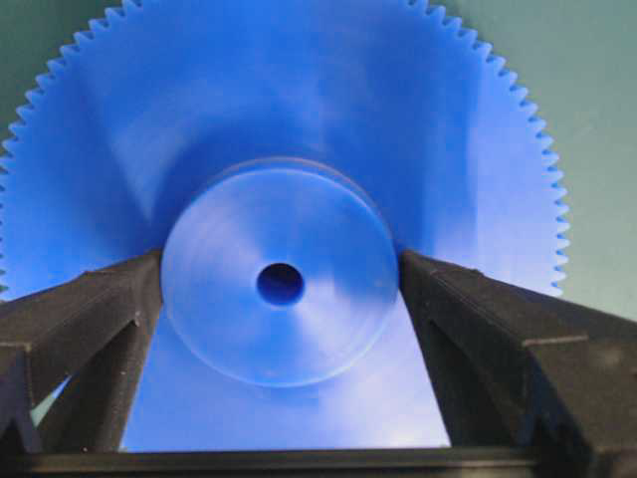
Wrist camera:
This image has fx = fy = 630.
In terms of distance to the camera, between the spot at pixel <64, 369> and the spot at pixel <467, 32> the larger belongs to the spot at pixel <467, 32>.
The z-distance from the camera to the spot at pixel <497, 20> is 17 cm.
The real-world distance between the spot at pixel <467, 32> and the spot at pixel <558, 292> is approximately 8 cm.
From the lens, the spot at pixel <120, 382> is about 13 cm away.
